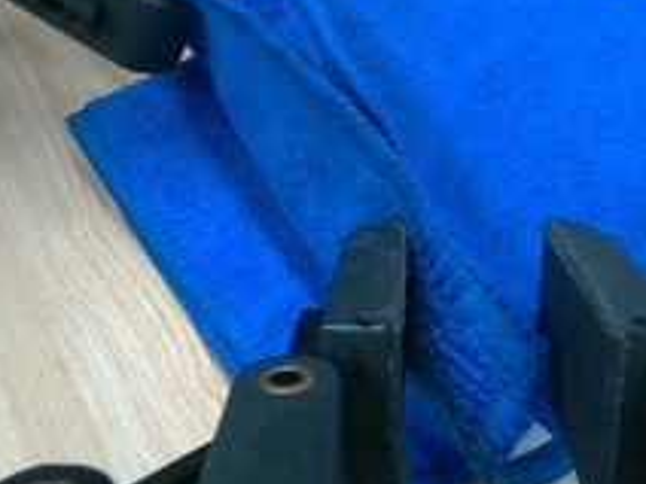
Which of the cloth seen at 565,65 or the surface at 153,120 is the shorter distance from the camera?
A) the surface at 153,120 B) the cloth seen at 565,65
B) the cloth seen at 565,65
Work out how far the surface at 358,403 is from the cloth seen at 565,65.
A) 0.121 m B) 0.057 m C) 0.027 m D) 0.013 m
A) 0.121 m
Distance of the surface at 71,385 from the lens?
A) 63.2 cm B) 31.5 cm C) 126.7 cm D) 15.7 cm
D) 15.7 cm
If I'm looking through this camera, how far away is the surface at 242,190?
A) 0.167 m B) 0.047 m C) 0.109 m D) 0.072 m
A) 0.167 m
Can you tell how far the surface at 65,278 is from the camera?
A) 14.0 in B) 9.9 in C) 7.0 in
C) 7.0 in
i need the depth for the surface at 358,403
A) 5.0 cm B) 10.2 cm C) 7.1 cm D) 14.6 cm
C) 7.1 cm
